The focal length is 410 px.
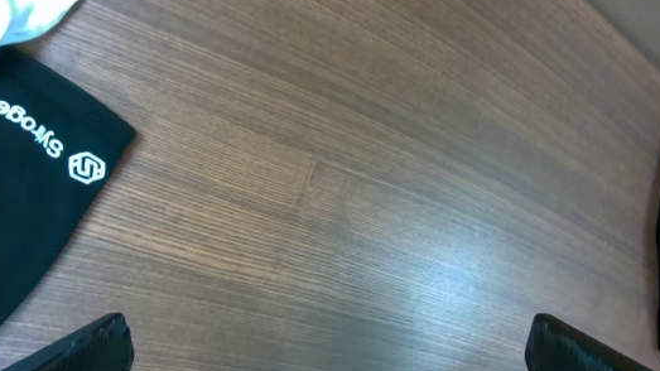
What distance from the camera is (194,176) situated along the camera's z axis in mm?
270

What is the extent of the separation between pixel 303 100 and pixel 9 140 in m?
0.18

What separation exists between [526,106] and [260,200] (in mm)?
281

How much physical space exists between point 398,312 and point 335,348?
0.201 ft

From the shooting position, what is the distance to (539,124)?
1.340ft

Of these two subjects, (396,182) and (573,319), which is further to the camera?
(573,319)

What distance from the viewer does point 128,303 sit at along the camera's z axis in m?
0.25

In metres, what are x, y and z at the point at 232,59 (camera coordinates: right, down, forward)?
(-0.066, -0.086, 0.280)

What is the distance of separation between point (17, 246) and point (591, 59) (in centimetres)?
53.5

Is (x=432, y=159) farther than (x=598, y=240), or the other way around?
(x=598, y=240)

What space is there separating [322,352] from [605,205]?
362 mm

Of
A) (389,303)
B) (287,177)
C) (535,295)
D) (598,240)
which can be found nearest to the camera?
(287,177)

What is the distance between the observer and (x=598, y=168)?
17.68 inches

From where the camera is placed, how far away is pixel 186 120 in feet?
0.88

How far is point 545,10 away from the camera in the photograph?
411 millimetres

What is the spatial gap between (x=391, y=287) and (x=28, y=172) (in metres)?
0.26

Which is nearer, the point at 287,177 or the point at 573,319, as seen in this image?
the point at 287,177

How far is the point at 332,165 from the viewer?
1.023 feet

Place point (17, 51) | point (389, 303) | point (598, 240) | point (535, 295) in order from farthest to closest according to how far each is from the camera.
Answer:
point (598, 240), point (535, 295), point (389, 303), point (17, 51)

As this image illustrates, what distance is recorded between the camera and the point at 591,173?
0.44 meters

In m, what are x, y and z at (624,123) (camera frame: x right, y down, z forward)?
(0.341, -0.072, 0.469)

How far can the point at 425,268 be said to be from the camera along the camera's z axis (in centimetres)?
34.9

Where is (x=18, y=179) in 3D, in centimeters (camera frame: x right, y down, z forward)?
(-17.0, -0.3, 22.3)
